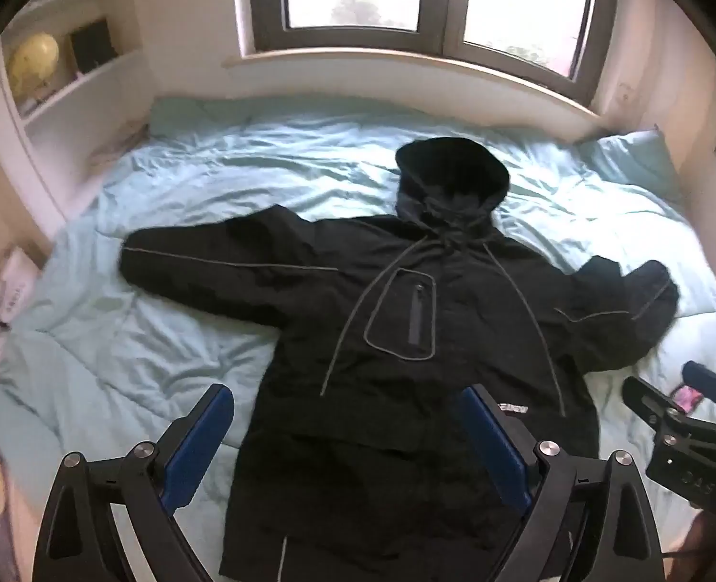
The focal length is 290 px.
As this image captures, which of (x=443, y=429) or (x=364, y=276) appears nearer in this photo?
(x=443, y=429)

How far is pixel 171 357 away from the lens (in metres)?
0.348

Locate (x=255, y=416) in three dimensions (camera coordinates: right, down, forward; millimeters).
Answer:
(-116, 142, 299)

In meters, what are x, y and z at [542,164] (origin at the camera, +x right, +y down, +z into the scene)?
(0.514, -0.353, 0.646)

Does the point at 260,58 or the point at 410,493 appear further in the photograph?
the point at 260,58

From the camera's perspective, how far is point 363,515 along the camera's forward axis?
0.240 meters

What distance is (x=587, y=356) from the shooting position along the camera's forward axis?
364 mm

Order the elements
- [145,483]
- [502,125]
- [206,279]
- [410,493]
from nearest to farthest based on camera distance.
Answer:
[145,483]
[410,493]
[206,279]
[502,125]

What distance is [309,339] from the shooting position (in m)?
0.382

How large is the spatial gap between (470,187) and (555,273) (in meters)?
0.247

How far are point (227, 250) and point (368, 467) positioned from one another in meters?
0.385

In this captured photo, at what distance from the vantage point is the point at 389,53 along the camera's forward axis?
0.582 metres

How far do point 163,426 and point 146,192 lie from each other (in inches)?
21.22

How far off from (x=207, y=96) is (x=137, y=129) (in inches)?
10.73

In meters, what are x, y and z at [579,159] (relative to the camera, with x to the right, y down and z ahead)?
(0.686, -0.409, 0.650)

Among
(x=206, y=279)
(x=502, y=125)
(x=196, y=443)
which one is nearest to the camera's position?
(x=196, y=443)

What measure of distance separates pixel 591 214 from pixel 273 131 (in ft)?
2.818

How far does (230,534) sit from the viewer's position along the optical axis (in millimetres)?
219

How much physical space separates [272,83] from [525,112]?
0.742 metres

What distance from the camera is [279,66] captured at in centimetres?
62.5

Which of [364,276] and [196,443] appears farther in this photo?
[364,276]

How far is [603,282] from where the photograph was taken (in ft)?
1.369

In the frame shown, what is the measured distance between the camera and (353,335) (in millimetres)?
394
